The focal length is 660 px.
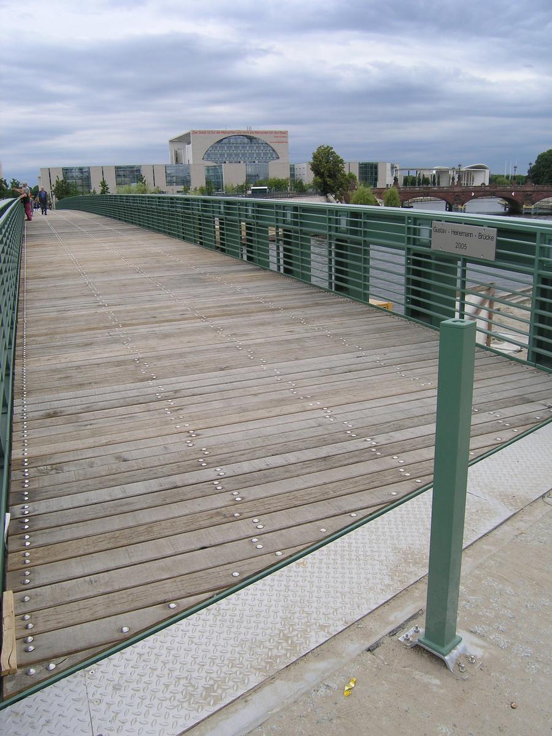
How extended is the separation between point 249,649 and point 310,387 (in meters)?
3.17

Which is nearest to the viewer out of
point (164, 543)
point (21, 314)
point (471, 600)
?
point (471, 600)

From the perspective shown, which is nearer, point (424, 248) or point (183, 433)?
point (183, 433)

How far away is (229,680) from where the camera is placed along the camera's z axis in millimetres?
2418

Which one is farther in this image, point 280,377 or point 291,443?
point 280,377

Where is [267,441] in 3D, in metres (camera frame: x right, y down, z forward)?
(-0.06, 0.51, 4.51)

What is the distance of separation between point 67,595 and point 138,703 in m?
0.79

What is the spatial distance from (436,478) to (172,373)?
4.05 m

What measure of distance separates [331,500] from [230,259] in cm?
1030

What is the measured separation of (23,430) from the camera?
4.82m

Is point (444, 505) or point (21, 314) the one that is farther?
point (21, 314)

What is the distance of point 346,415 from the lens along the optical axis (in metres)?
4.94

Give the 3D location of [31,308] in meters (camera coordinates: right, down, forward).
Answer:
(-3.53, -0.86, 9.46)

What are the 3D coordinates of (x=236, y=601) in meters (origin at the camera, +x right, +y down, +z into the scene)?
(-0.17, 1.02, 2.85)

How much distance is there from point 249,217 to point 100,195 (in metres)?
25.7

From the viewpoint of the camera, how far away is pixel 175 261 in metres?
13.6

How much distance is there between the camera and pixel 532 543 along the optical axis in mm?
3191

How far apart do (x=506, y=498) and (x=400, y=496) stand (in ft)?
1.88

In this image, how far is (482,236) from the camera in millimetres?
5926

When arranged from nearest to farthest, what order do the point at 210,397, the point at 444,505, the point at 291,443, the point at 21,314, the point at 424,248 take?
the point at 444,505, the point at 291,443, the point at 210,397, the point at 424,248, the point at 21,314

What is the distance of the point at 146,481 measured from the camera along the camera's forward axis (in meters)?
4.01

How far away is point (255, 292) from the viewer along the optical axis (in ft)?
32.3

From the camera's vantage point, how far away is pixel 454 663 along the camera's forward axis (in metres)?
2.42
